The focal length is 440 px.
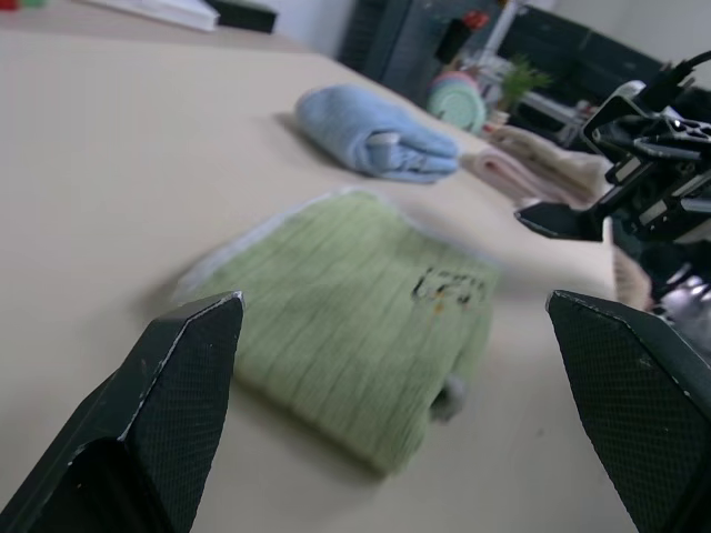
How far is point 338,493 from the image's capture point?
0.153 m

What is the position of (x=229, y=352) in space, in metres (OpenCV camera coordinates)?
(-0.027, 0.019, 0.095)

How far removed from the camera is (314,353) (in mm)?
177

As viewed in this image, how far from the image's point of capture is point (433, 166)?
45.6 centimetres

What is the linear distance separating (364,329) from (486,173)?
44.9 centimetres

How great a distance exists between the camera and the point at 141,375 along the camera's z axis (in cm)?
6.4

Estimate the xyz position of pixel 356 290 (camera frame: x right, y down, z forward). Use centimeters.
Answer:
(0.1, 1.1, 21.1)

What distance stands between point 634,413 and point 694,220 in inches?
9.93

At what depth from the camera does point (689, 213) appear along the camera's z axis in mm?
255

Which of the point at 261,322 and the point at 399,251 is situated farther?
the point at 399,251

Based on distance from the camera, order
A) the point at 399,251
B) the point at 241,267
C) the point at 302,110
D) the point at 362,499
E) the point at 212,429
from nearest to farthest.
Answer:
the point at 212,429 → the point at 362,499 → the point at 241,267 → the point at 399,251 → the point at 302,110

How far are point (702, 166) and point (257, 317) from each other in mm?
260

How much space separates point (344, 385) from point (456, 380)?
0.151ft

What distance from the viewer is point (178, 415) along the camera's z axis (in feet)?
0.224

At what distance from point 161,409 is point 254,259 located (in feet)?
0.464

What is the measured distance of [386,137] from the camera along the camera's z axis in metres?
0.400

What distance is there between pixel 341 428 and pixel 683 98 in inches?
11.85

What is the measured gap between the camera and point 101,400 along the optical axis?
0.061 metres

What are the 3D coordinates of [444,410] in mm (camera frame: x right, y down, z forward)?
(36, 57, 174)

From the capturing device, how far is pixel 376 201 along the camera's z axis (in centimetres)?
28.6

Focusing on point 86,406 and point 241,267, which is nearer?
point 86,406

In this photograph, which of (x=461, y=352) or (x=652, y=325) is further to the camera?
(x=461, y=352)

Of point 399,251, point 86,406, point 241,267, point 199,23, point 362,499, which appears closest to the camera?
point 86,406
